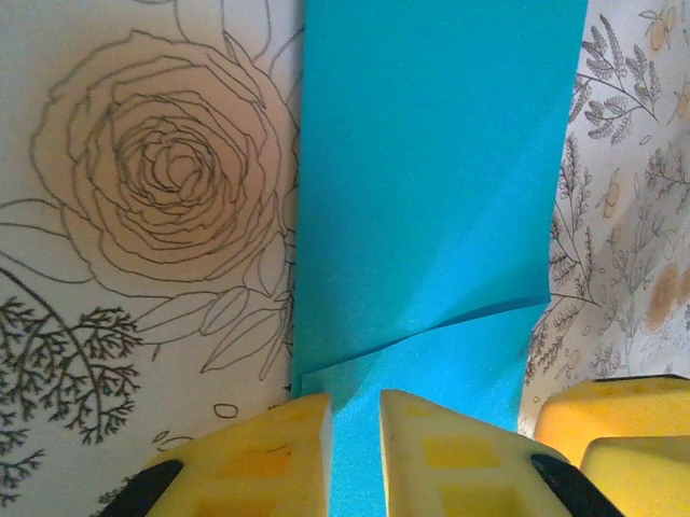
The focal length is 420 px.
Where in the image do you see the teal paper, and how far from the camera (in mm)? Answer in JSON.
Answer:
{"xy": [431, 161], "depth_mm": 100}

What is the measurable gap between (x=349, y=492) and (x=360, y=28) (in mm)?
108

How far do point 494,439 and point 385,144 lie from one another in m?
0.061

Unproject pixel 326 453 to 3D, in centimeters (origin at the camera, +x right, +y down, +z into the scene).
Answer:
(-0.4, 3.6, 7.8)

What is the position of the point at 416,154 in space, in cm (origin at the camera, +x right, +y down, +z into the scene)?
(1.6, -2.4, 9.6)

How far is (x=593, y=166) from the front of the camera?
149 millimetres

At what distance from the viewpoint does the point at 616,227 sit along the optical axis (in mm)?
172

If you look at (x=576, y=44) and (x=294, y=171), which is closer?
(x=294, y=171)

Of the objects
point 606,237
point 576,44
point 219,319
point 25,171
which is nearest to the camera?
point 25,171

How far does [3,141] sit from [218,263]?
0.034 metres

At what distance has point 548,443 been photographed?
149 millimetres

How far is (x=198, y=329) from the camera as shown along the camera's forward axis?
0.075m

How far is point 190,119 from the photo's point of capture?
6.6 cm

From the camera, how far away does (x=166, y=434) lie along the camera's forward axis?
7.6 centimetres

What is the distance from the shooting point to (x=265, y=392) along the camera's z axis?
0.284ft

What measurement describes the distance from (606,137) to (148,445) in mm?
168

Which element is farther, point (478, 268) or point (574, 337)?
point (574, 337)

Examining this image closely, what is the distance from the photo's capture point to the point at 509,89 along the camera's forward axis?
0.362 ft
